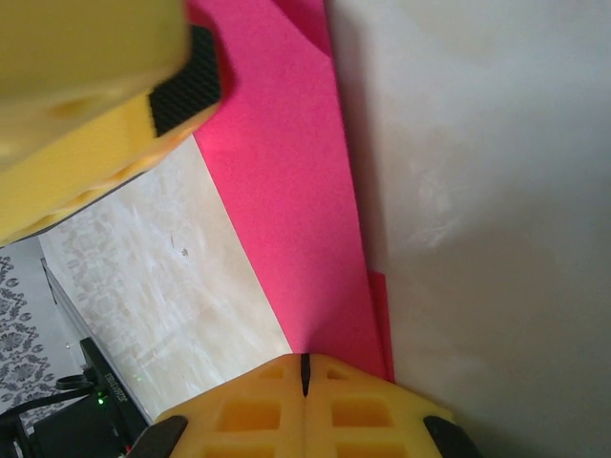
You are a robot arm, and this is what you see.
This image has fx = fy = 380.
how much further forward from the fingertips to the pink paper located at x=272, y=145
I need it in mm.
=> 7 millimetres
In the tool frame, what is the left/right and up/down move toward the pink paper located at x=272, y=145 in mm?
=> left: 7 millimetres, up: 55 millimetres
